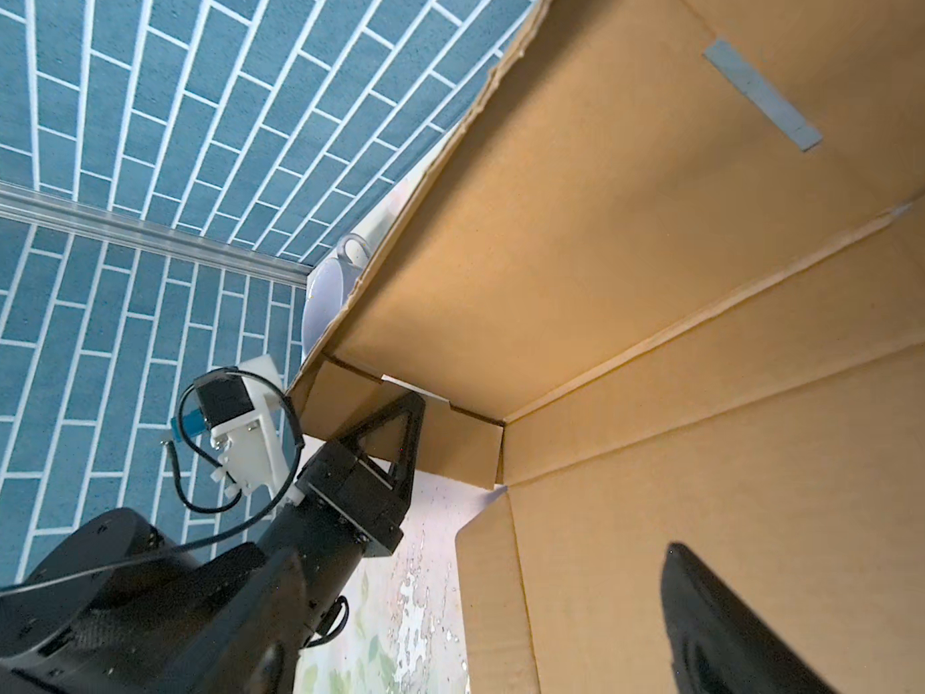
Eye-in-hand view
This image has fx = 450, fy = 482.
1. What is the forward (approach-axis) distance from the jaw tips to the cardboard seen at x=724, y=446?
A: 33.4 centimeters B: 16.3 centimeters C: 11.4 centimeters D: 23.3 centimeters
C: 11.4 centimeters
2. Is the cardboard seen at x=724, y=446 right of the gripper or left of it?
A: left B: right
B: right
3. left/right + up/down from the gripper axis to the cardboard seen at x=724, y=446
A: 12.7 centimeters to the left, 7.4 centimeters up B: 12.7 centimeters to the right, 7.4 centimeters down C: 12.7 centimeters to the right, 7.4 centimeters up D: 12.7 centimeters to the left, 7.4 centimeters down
B: 12.7 centimeters to the right, 7.4 centimeters down
